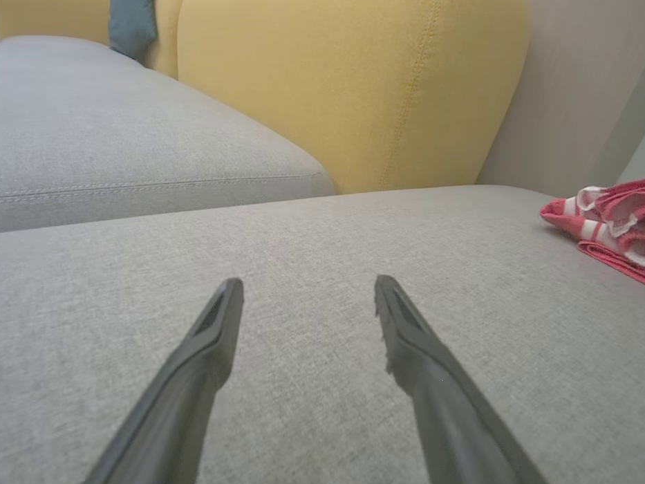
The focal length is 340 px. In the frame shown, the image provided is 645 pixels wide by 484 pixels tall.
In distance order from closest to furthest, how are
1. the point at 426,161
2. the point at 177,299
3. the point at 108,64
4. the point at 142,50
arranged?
the point at 177,299 → the point at 426,161 → the point at 108,64 → the point at 142,50

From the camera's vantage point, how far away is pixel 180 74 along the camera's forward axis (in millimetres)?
1229

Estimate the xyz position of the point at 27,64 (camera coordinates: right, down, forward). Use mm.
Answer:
(-755, -458, 818)

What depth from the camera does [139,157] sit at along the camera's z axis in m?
0.408

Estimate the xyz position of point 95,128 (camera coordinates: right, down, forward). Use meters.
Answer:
(-0.300, -0.151, 0.431)

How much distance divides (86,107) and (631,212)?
672 mm

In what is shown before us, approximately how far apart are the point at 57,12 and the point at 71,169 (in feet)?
7.614

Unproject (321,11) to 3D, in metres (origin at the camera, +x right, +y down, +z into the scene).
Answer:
(-0.002, -0.411, 0.613)

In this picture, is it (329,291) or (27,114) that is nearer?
(329,291)

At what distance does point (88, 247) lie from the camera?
7.58 inches

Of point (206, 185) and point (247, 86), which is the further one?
point (247, 86)

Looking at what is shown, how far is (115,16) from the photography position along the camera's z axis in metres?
1.430

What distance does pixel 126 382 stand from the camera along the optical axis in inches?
4.50

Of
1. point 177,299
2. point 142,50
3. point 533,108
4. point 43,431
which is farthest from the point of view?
point 142,50

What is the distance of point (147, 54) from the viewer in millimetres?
1481

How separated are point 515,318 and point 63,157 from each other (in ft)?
1.500

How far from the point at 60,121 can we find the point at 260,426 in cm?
50.4

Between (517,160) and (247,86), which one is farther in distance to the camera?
(247,86)

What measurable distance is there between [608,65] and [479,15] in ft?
0.828

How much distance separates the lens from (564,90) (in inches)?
24.21

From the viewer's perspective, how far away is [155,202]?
393 mm

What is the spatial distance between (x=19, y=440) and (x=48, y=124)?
1.520 feet

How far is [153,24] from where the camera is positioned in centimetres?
133.6
